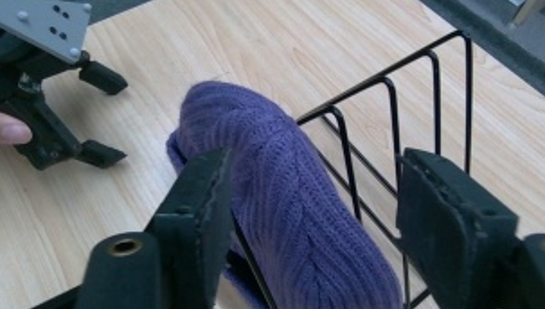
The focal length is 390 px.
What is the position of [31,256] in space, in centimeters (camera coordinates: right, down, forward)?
(-19.2, 8.1, 31.5)

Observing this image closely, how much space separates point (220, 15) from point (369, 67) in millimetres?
185

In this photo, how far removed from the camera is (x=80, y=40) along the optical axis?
298 millimetres

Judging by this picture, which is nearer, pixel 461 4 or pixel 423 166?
pixel 423 166

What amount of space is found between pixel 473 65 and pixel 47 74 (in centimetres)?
42.1

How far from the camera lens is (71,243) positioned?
0.321 meters

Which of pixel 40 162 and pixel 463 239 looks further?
pixel 40 162

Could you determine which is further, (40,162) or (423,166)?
(40,162)

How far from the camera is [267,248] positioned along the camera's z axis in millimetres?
179

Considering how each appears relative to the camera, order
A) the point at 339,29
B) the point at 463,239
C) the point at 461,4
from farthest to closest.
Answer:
the point at 461,4
the point at 339,29
the point at 463,239

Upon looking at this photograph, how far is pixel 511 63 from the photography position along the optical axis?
1267 millimetres

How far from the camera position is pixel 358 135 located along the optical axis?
37.9cm

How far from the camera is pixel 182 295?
0.076m

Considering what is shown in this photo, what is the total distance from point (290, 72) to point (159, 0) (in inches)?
7.56

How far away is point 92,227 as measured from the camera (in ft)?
1.078

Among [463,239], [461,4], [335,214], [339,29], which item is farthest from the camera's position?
[461,4]

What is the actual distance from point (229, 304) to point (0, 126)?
211mm

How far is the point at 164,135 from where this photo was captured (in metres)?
0.379

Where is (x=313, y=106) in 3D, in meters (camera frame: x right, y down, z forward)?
(0.042, -0.048, 0.396)

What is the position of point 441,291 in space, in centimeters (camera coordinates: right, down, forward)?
(3.6, 2.9, 8.2)

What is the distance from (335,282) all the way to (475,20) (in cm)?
145.7

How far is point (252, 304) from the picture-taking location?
0.265 metres
